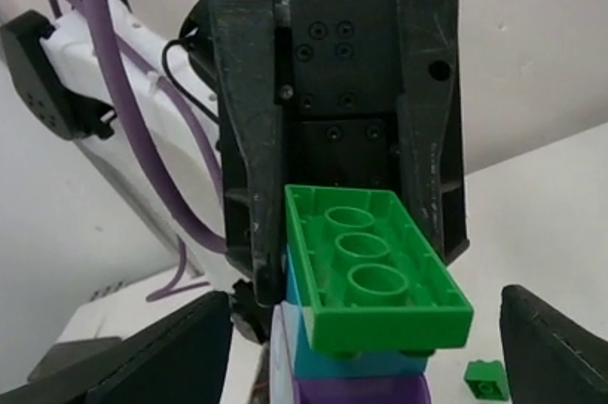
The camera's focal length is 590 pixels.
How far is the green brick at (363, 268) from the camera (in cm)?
12.7
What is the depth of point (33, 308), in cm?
118.4
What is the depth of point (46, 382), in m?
0.087
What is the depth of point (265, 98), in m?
0.180
